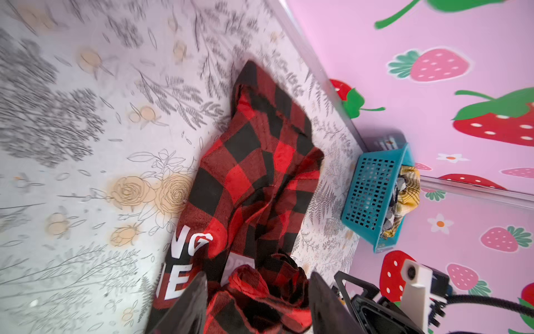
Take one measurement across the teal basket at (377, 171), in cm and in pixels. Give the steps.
Physical size ≈ 21.5 cm
Edge pixels: (366, 240), (392, 150)
Apparent size = √((392 − 366)² + (240 − 150)²) = 94 px
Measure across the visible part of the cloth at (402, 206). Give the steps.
Physical size ≈ 21.6 cm
Edge pixels: (393, 236), (415, 167)
Apparent size = √((415 − 393)² + (236 − 167)²) = 72 px
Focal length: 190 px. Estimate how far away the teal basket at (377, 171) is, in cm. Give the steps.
Depth = focal length × physical size / apparent size = 190 × 21.5 / 94 = 43.5 cm
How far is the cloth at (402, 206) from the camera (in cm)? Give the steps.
Depth = focal length × physical size / apparent size = 190 × 21.6 / 72 = 57.0 cm
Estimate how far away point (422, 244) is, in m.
0.623
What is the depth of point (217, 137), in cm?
21.6
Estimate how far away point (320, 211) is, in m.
0.435
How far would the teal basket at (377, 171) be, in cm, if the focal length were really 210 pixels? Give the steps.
Depth = focal length × physical size / apparent size = 210 × 21.5 / 94 = 48.0 cm
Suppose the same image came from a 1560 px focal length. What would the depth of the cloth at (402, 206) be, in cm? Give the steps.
Depth = focal length × physical size / apparent size = 1560 × 21.6 / 72 = 468.0 cm
